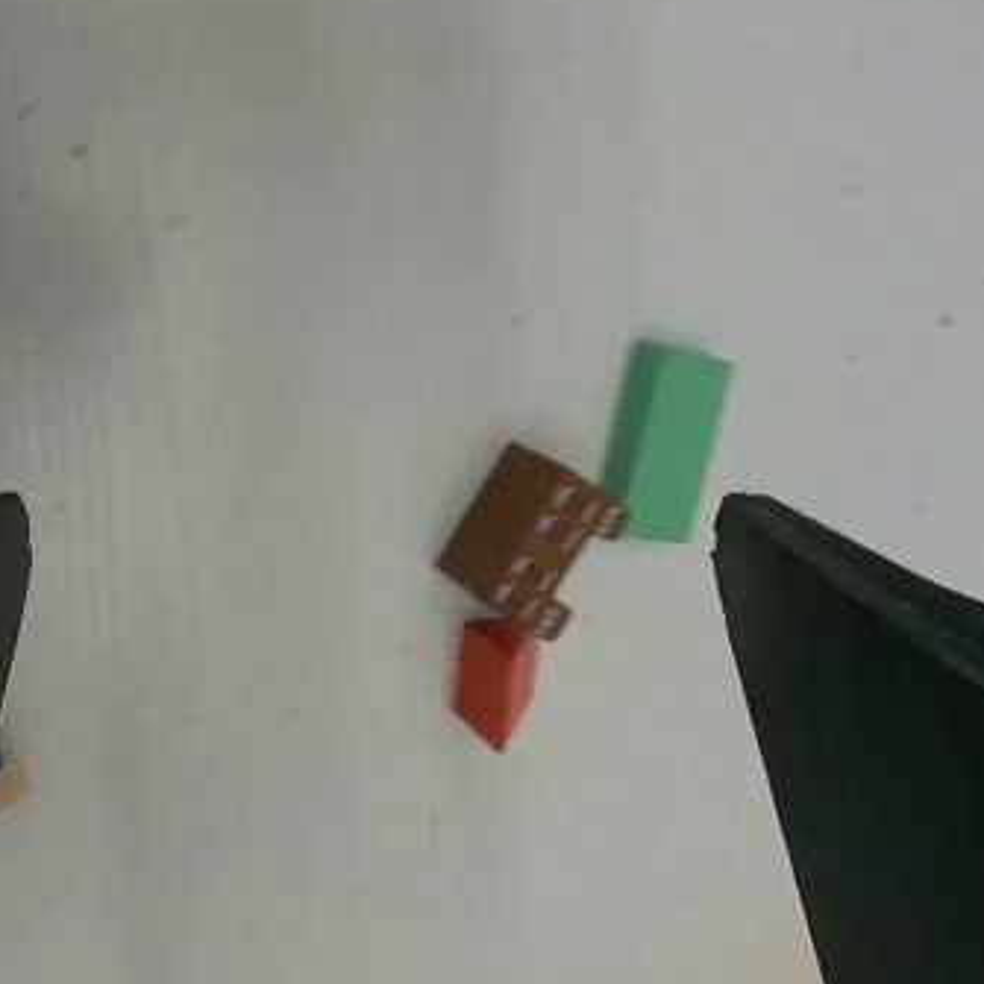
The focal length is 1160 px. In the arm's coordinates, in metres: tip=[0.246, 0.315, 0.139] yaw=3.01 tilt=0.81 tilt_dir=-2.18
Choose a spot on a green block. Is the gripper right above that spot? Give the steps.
Green block: at (674, 392)
Going straight down, the gripper lands at: (123, 325)
Gap right in the picture ≈ 0.159 m
Gap up in the picture ≈ -0.029 m
Picture right, in the arm's axes = (cos(yaw), sin(yaw)) = (cos(3.01), sin(3.01)) = (-0.991, 0.131)
Picture up, in the arm's axes = (-sin(yaw), cos(yaw)) = (-0.131, -0.991)
Move = gap right × picture right + gap up × picture up = 0.159 × (-0.991, 0.131) + (-0.029) × (-0.131, -0.991) = (-0.154, 0.050) m
Target = tip + move = (0.246, 0.315) + (-0.154, 0.050) = (0.092, 0.365) m
Distance to move = √((-0.154)² + 0.050²) = 0.162 m
Lined up (within 0.02 m)? 0.162 ≥ 0.02, so no
